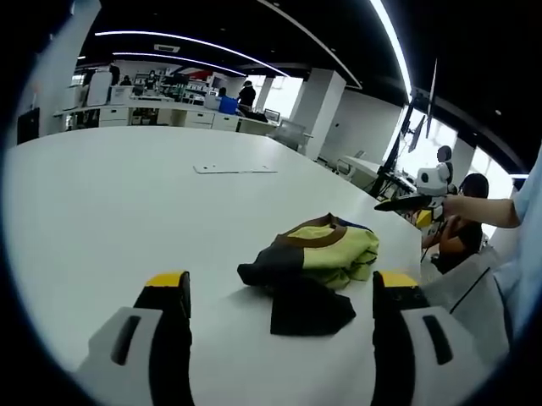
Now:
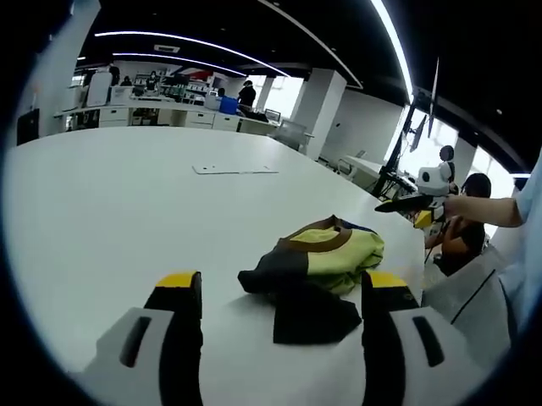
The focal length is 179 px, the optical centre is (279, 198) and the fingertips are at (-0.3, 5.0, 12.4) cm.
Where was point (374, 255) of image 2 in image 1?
[369, 252]
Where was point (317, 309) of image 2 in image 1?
[312, 301]
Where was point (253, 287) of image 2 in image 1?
[251, 280]
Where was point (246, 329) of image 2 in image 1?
[244, 320]
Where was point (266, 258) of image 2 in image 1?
[264, 253]
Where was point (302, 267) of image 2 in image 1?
[298, 262]
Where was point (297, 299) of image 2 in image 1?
[294, 291]
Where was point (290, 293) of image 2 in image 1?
[286, 285]
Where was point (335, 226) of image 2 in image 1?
[331, 223]
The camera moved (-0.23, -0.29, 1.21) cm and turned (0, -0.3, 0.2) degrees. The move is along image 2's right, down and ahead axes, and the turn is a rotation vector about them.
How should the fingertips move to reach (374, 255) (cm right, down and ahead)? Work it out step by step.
In image 1: (369, 252)
Lens distortion: too large to triangulate
Estimated depth ≈ 24.8 cm
Right of the camera ≈ 15.4 cm
Down from the camera ≈ 9.2 cm
From the fingertips = (right, down, depth) - fingertips = (15.4, 9.2, 24.8) - (-0.3, 5.0, 12.4) = (15.7, 4.2, 12.4) cm
If I closed now, would that point be between the fingertips? no
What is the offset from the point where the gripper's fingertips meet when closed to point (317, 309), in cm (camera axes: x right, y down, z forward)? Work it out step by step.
In image 1: (312, 301)
Lens distortion: too large to triangulate
Estimated depth ≈ 17.6 cm
Right of the camera ≈ 4.4 cm
Down from the camera ≈ 12.8 cm
From the fingertips = (right, down, depth) - fingertips = (4.4, 12.8, 17.6) - (-0.3, 5.0, 12.4) = (4.7, 7.8, 5.2) cm
If I closed now, would that point be between the fingertips? no
